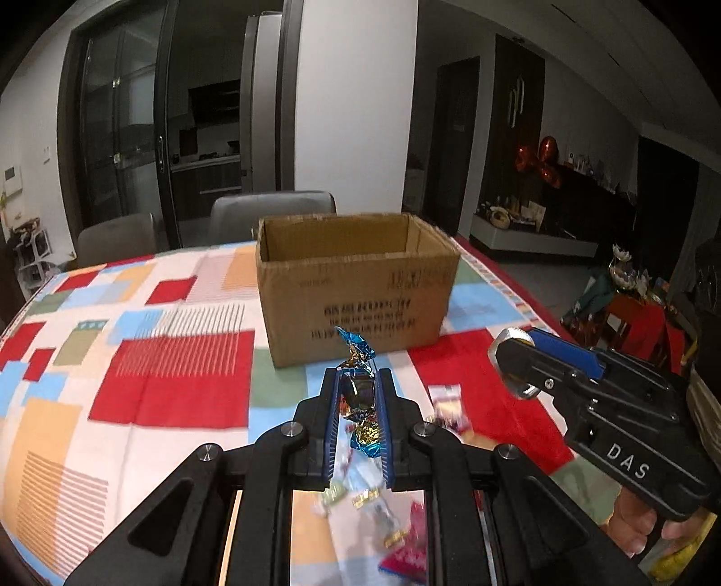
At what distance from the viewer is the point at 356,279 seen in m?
0.29

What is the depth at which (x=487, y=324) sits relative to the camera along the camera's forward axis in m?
0.45

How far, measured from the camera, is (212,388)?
305 mm

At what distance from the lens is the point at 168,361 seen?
1.085ft

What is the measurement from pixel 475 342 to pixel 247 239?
2.082 ft

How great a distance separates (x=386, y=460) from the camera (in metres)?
0.07

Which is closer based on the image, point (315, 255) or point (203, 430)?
point (203, 430)

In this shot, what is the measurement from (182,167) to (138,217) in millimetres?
2751

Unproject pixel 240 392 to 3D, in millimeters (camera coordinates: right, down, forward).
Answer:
(-142, 106, 307)

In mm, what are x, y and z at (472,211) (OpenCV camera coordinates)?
(1158, -957, 2498)

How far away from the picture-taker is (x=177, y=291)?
0.47m

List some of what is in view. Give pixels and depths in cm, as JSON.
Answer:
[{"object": "patchwork tablecloth", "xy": [171, 374], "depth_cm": 31.3}, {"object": "white sachet", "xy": [446, 398], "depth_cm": 30.7}, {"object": "open cardboard box", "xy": [357, 293], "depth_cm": 30.0}]

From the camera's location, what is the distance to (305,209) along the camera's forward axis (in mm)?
734

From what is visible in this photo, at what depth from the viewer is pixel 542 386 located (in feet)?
0.35

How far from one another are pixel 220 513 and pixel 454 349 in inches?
15.23

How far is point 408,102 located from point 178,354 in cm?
147.9

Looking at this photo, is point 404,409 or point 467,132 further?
point 467,132

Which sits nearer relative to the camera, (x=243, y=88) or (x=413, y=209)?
(x=243, y=88)
